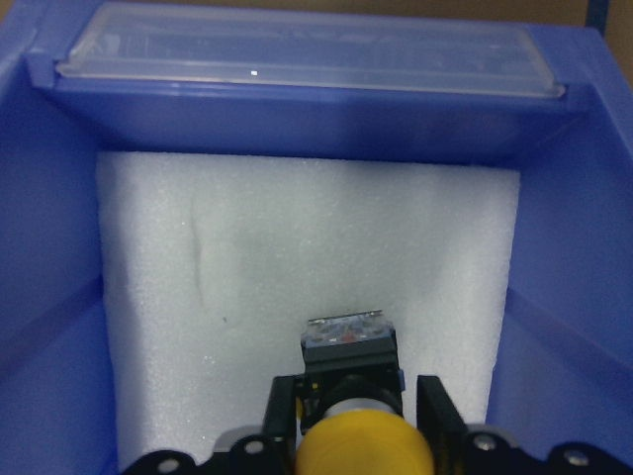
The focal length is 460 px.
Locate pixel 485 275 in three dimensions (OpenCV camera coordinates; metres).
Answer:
(0.072, 0.016, 0.198)

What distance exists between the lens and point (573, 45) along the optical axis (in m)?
0.16

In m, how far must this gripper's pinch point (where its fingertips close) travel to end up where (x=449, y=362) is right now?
0.06

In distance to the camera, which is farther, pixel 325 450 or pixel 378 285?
pixel 378 285

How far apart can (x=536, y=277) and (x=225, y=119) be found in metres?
0.13

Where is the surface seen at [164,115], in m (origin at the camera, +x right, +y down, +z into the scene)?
(-0.053, -0.042, 0.157)

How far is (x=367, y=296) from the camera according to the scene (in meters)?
0.20

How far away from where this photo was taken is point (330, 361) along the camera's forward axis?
15.9cm

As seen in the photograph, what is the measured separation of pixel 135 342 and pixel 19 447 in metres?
0.06

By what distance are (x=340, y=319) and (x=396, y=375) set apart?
3.8 centimetres

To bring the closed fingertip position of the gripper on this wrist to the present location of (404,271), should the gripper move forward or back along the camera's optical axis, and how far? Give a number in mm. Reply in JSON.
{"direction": "forward", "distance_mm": 35}

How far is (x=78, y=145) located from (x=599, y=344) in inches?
7.46

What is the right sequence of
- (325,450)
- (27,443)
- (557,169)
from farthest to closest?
(557,169)
(27,443)
(325,450)

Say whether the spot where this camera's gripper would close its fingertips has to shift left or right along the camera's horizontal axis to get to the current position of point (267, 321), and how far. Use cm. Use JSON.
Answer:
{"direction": "left", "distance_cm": 3.5}

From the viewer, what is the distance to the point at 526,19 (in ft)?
0.68

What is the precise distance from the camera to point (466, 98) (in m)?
0.15

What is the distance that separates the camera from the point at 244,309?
195 mm

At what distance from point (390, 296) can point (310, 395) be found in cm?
6.0

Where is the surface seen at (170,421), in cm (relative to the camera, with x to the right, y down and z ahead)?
(-6.6, 8.0, 20.3)

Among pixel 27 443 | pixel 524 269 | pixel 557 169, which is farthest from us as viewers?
pixel 524 269

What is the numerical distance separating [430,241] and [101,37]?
142mm

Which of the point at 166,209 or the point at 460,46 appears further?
the point at 166,209

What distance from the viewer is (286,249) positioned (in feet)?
0.63

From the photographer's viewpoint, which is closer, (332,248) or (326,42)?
(326,42)

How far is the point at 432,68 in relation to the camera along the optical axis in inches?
5.91

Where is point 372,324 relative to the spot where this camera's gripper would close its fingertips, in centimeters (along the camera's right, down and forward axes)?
(0.8, -2.4, 2.0)

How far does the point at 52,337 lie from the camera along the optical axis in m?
0.16
